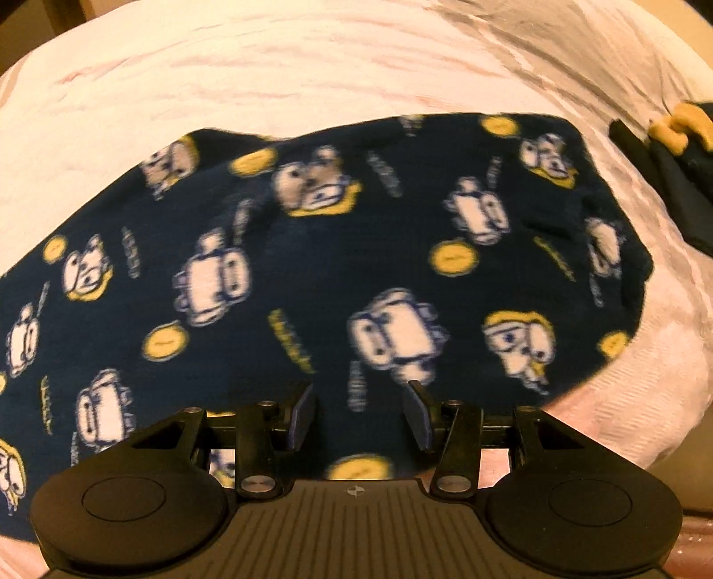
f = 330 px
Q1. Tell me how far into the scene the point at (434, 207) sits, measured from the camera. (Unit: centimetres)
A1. 22.8cm.

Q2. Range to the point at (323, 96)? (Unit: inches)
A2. 13.2in.

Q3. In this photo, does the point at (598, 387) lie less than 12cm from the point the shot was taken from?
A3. No.

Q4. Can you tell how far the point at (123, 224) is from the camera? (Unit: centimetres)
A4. 21.9cm.

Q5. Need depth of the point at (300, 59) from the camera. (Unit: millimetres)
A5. 363mm.

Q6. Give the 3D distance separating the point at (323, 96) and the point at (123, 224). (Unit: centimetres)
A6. 26.4cm.

